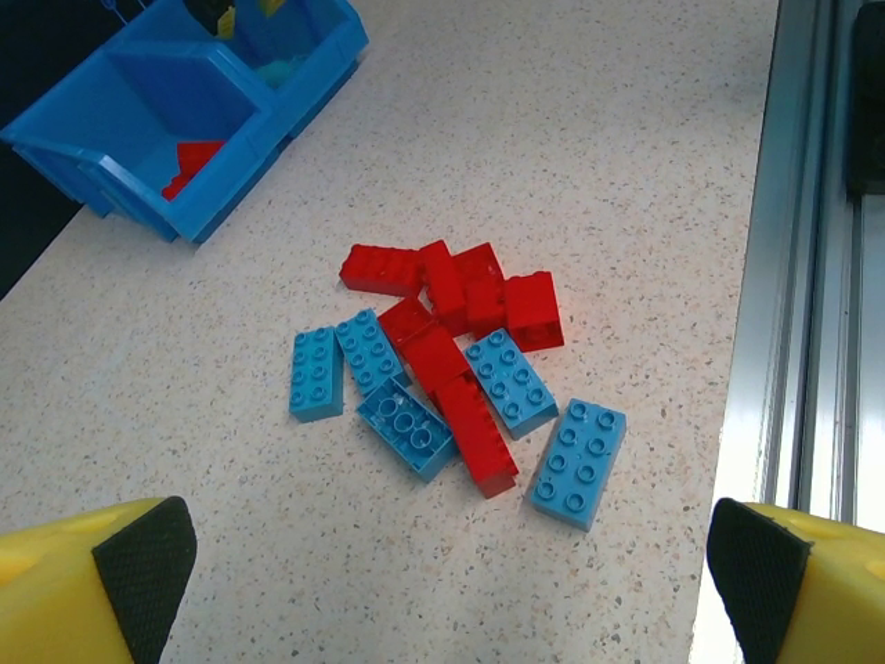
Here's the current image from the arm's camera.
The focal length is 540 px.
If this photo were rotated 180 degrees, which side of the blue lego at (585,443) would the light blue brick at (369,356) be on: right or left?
Right.

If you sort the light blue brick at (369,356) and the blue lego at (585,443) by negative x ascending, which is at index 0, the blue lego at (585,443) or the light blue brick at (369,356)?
The blue lego.

